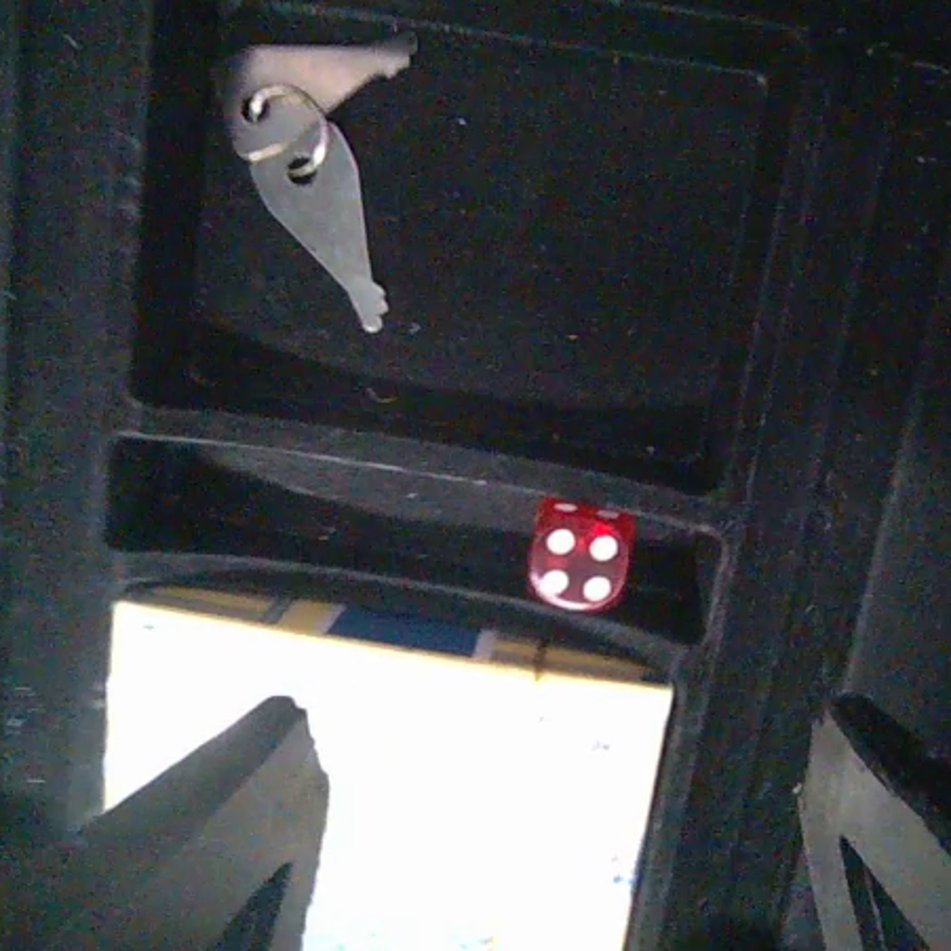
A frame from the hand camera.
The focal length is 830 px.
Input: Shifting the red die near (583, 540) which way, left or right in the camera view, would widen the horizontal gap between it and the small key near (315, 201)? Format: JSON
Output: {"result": "right"}
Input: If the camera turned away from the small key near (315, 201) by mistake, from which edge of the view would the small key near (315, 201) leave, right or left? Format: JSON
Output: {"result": "left"}
